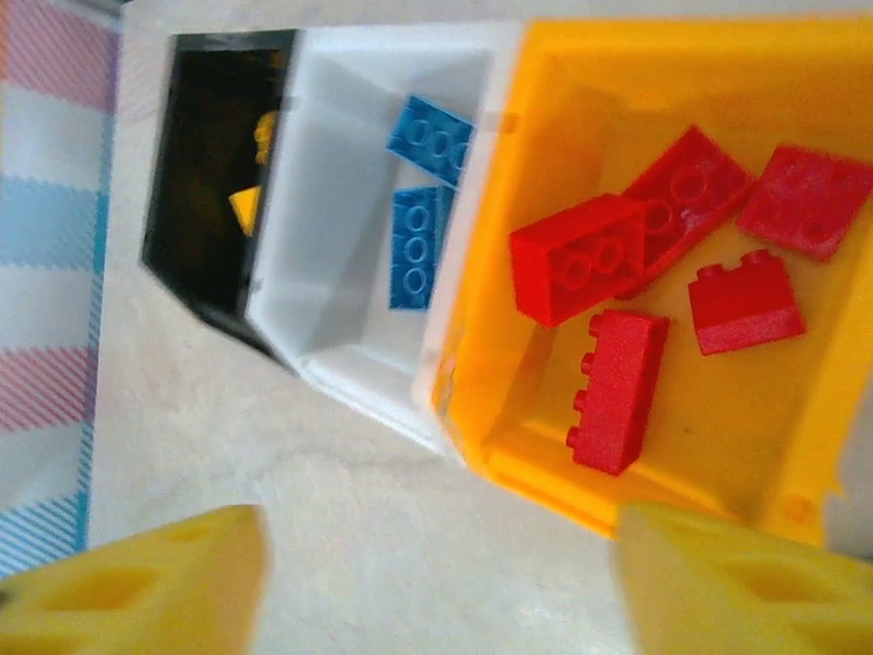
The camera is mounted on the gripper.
If the blue lego at column 428, row 137 were nudged slightly to the left from the camera's view, would the blue lego at column 428, row 137 and the red lego at column 622, row 365 end up further apart or closer together?
Further apart
Someone named the side of the blue lego at column 428, row 137 that the red lego at column 622, row 365 is on and got it right. Which side did they name, left or right?
Right
In image coordinates where y increases downward, which object has the smaller y value: the red lego at column 622, row 365 or the blue lego at column 428, row 137?
The blue lego
